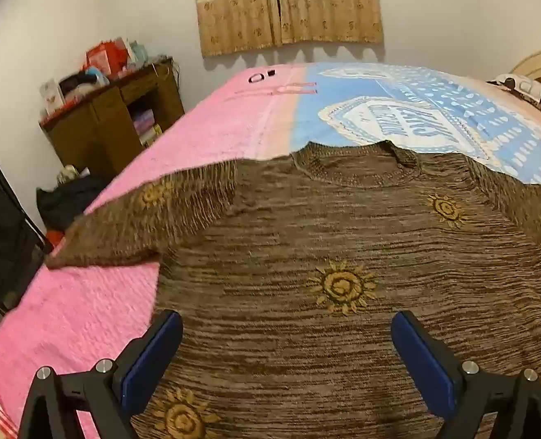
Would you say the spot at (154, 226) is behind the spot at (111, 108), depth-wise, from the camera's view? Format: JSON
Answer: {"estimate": false}
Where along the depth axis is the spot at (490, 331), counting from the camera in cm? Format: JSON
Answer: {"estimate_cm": 12.2}
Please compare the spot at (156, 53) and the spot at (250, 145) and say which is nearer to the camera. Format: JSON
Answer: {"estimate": "spot at (250, 145)"}
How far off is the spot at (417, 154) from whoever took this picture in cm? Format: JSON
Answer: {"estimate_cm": 32.2}
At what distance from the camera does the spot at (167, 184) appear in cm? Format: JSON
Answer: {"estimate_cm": 32.0}
